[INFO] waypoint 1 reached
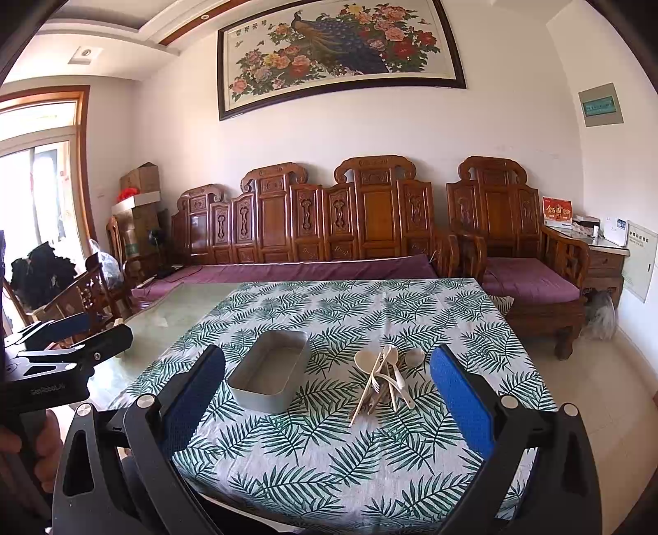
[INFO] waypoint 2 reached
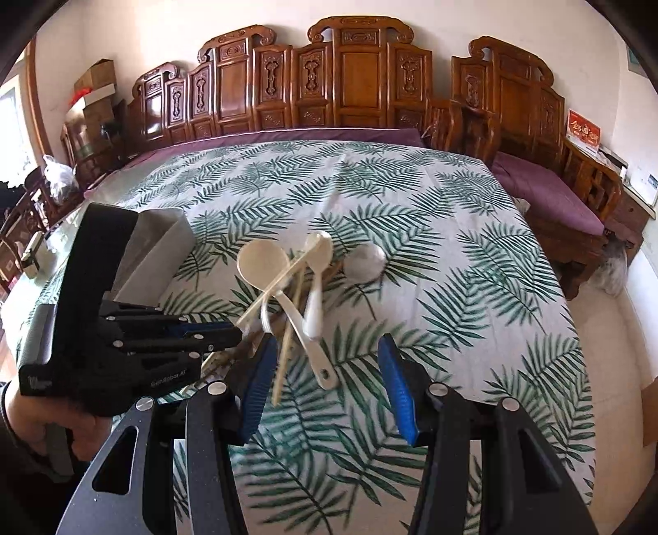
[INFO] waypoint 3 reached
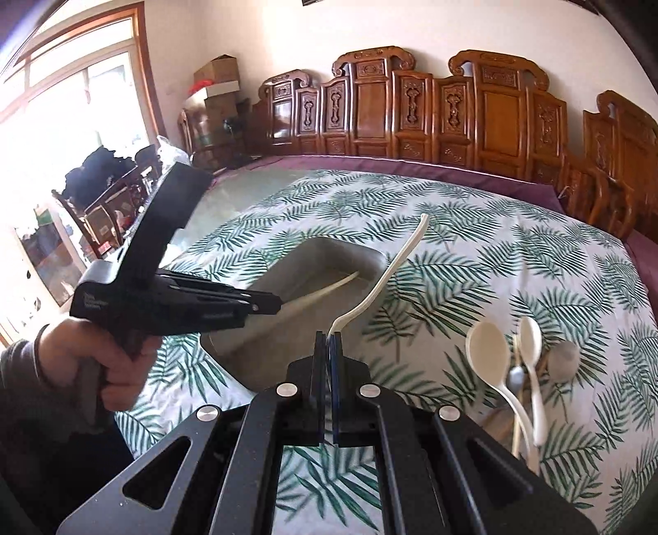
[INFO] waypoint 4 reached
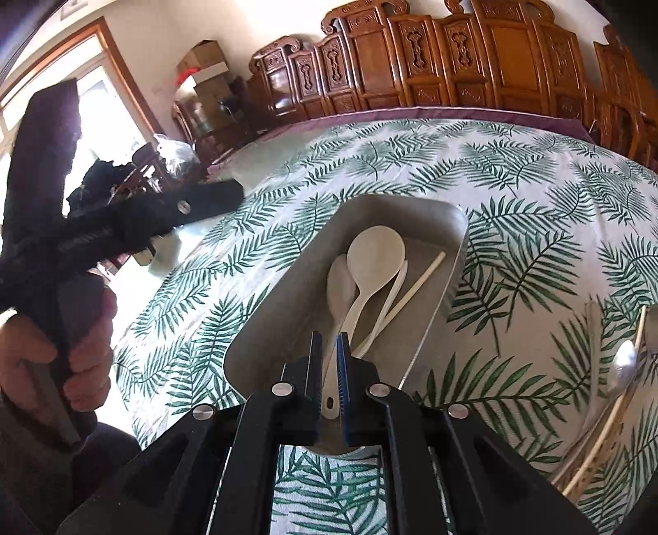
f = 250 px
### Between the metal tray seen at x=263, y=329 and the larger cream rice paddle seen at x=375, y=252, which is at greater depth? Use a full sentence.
Comparing the larger cream rice paddle seen at x=375, y=252 and the metal tray seen at x=263, y=329, the more distant object is the larger cream rice paddle.

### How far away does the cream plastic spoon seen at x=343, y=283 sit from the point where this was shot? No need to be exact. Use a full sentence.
The cream plastic spoon seen at x=343, y=283 sits 0.2 m from the camera.

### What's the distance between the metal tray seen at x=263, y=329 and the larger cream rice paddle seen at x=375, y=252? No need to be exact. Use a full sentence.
As the crow flies, the metal tray seen at x=263, y=329 to the larger cream rice paddle seen at x=375, y=252 is 0.1 m.

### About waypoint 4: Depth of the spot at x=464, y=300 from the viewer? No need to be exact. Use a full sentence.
Along the camera's viewing axis, the spot at x=464, y=300 is 0.2 m out.

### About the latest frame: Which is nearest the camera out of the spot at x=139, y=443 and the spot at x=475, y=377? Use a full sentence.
Of the spot at x=475, y=377 and the spot at x=139, y=443, the one nearer the lens is the spot at x=475, y=377.

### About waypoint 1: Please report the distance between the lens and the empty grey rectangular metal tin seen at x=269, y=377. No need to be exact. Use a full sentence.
The estimated depth of the empty grey rectangular metal tin seen at x=269, y=377 from the camera is 0.5 m.

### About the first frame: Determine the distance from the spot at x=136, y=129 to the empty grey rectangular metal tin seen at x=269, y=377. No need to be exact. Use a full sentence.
From the spot at x=136, y=129 to the empty grey rectangular metal tin seen at x=269, y=377 it is 2.8 m.

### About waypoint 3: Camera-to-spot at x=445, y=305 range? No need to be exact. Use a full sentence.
The distance between the lens and the spot at x=445, y=305 is 0.3 m.

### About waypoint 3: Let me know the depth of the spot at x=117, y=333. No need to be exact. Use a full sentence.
The spot at x=117, y=333 lies at roughly 0.1 m from the camera.

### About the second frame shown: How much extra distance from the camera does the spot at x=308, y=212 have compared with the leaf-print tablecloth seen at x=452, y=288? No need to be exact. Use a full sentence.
The depth of the spot at x=308, y=212 exceeds that of the leaf-print tablecloth seen at x=452, y=288 by 0.1 m.

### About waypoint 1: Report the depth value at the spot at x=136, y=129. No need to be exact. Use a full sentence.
Looking through the camera, the spot at x=136, y=129 is about 1.7 m away.

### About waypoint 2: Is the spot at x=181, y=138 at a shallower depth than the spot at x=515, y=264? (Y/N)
N.

